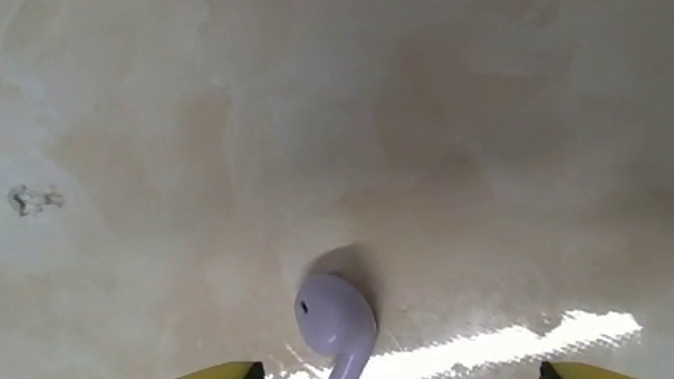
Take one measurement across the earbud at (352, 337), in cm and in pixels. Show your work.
True size ~ 1.3 cm
Opposite edges: (311, 348), (376, 332)
Size in the image = sqrt((376 - 311)**2 + (348 - 332)**2) = 67 px
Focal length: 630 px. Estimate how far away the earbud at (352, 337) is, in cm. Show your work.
Distance = focal length * true size / size in the image = 630 * 1.3 / 67 = 12.2 cm
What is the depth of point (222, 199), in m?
0.13
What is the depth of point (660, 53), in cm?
11.2
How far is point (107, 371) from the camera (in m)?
0.15
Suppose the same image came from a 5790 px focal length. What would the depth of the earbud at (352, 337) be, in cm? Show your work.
Distance = focal length * true size / size in the image = 5790 * 1.3 / 67 = 112.3 cm
